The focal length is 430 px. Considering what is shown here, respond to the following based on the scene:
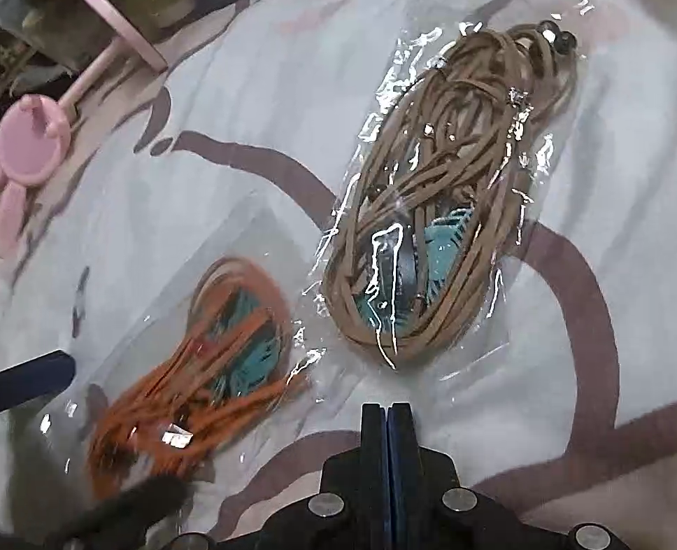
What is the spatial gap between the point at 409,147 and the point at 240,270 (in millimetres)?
71

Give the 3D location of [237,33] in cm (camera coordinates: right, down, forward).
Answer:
(-6.8, -15.7, 24.4)

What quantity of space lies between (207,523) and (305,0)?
27.9 cm

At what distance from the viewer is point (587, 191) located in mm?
101

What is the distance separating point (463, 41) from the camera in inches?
5.57

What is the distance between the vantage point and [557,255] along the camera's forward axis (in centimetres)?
10.0

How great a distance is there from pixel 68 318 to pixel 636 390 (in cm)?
23.6

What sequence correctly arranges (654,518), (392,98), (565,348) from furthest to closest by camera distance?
(392,98), (565,348), (654,518)

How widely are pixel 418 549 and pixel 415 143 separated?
0.383ft

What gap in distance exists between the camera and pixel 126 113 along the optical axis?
26.8 centimetres

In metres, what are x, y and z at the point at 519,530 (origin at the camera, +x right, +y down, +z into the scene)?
(0.030, 0.043, 0.059)

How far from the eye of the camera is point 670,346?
0.076m

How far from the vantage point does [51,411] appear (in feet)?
0.568

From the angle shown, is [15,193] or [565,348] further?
[15,193]

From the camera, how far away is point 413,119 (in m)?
0.140

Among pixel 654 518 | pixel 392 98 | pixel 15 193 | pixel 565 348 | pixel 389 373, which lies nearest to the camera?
pixel 654 518

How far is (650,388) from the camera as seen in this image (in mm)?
76

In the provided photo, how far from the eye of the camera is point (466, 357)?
0.337 ft

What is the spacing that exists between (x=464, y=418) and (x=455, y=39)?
5.55 inches

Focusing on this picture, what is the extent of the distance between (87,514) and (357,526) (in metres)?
0.097

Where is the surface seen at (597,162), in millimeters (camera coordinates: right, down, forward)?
(71, -33, 102)

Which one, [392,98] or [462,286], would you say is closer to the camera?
[462,286]

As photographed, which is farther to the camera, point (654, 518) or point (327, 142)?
point (327, 142)
